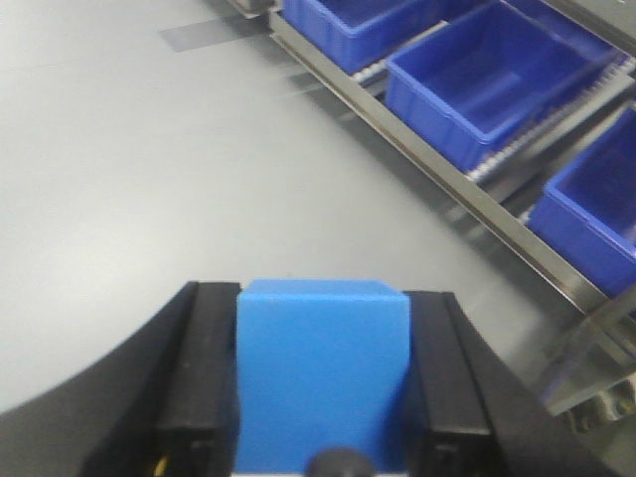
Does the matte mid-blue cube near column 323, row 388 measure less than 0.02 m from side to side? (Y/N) N
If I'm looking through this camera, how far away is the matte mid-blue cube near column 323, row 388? 10.7 cm
